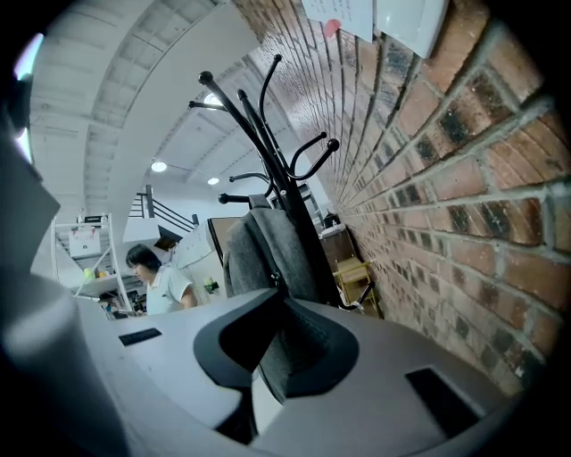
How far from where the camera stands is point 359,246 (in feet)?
4.871

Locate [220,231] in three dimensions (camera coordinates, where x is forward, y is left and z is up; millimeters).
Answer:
(1577, 789, -51)

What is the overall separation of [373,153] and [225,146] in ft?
17.746

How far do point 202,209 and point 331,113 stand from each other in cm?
547.3

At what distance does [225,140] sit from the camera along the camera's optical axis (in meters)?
4.046

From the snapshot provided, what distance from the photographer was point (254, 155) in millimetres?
4969

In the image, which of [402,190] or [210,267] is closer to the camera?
[402,190]

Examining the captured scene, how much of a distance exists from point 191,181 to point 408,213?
6.366m

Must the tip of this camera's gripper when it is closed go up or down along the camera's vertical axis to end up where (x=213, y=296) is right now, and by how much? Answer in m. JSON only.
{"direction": "down", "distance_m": 0.895}

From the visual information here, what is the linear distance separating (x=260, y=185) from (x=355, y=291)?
472.2 centimetres

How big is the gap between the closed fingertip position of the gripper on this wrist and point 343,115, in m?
0.567

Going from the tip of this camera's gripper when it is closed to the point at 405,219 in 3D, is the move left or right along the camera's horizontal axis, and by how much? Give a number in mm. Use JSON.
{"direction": "right", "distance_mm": 357}

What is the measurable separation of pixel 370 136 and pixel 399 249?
41.3cm

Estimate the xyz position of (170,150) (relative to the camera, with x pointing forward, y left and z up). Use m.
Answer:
(3.298, 3.764, 2.559)

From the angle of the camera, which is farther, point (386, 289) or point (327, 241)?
point (327, 241)

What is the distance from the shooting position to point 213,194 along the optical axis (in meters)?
5.554

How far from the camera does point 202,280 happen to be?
1660 mm

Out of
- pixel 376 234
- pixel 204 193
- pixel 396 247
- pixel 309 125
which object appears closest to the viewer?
pixel 396 247

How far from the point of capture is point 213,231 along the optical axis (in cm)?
149.6

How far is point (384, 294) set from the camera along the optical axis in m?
0.865

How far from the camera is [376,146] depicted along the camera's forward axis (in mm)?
296

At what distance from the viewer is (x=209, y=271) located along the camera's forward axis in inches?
62.09

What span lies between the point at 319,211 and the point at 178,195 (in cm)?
509.3

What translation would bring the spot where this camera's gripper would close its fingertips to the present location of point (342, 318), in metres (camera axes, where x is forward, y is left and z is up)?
(-0.038, -0.042, -0.002)

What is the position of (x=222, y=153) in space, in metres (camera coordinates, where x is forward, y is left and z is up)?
(4.530, 2.375, 2.828)

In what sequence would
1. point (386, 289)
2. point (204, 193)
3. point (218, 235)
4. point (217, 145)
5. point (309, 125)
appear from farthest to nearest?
point (204, 193) > point (217, 145) > point (218, 235) > point (309, 125) > point (386, 289)

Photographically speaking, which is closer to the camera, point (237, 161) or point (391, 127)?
point (391, 127)
